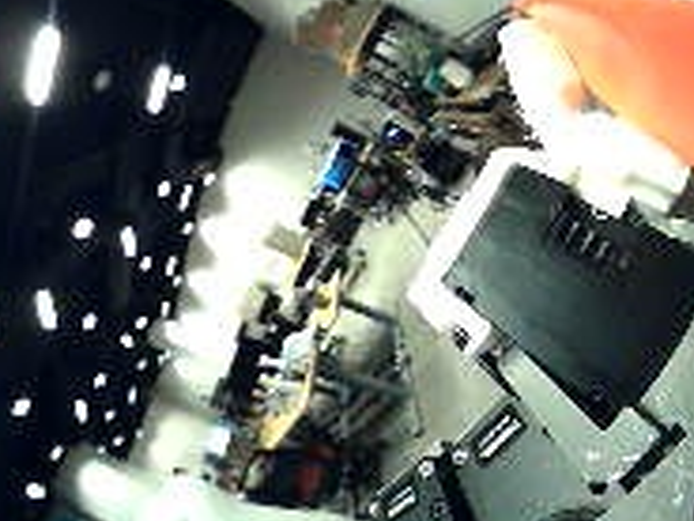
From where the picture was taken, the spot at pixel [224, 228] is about 627 centimeters away.
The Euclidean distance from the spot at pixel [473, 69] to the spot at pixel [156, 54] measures 413 centimeters.
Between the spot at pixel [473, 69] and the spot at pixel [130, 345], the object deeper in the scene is the spot at pixel [130, 345].
